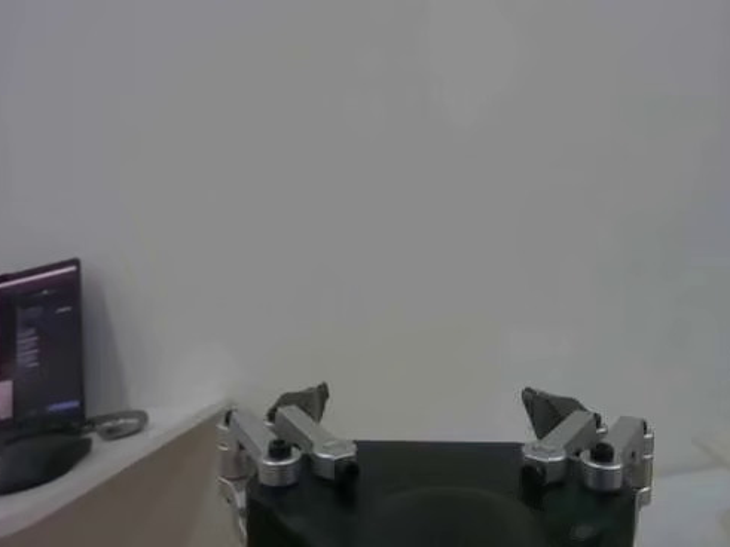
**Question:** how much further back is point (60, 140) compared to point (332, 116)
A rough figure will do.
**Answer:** 12 cm

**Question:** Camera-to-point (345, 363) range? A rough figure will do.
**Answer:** 71 cm

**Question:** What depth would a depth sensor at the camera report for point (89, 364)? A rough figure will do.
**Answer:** 82 cm

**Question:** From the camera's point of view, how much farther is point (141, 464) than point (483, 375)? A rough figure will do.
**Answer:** 13 cm

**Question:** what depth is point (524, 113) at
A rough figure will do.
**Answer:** 62 cm

